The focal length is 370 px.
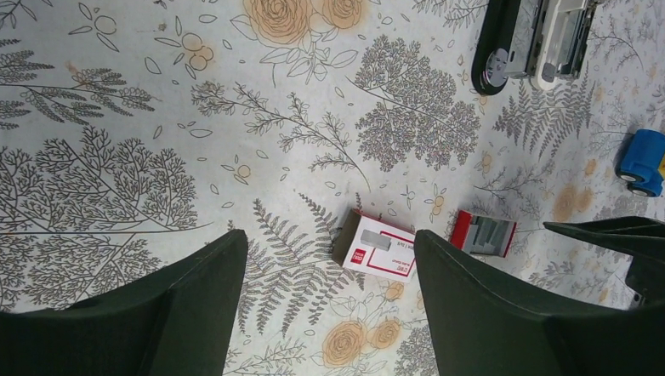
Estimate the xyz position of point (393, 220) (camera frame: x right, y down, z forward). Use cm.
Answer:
(4.6, 2.5, 27.7)

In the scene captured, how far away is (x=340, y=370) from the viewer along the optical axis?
0.943ft

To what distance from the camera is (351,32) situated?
223 millimetres

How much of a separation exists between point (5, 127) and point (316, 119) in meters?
0.148

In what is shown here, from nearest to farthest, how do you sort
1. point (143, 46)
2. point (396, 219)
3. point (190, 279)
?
point (190, 279), point (143, 46), point (396, 219)

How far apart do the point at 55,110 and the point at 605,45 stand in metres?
0.462

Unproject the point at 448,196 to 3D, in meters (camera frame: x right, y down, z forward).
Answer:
(0.096, 0.007, 0.301)

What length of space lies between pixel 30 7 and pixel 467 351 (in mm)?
205

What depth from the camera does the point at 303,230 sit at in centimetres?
24.0

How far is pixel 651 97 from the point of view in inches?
17.35

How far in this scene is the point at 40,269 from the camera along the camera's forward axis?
17.4 cm

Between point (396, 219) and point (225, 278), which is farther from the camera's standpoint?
point (396, 219)

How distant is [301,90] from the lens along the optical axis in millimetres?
217

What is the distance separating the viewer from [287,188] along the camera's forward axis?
22.7 centimetres

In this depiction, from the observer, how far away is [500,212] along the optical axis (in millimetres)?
342

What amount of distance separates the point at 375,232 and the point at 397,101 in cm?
9.2

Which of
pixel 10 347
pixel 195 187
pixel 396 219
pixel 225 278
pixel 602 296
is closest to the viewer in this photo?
pixel 10 347

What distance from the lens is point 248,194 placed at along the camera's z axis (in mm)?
216

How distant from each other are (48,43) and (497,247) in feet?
1.135

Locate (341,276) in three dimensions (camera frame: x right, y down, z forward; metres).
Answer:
(0.007, 0.064, 0.265)

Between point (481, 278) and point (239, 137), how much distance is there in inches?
6.07

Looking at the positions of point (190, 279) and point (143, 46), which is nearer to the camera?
point (190, 279)

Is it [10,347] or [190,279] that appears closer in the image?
[10,347]
